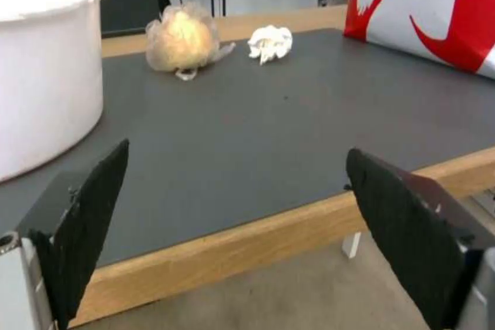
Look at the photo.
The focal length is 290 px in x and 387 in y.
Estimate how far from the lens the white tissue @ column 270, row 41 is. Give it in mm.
403 mm

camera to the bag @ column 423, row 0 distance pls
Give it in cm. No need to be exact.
36 cm

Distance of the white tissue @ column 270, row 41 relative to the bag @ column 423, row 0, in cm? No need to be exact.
19 cm

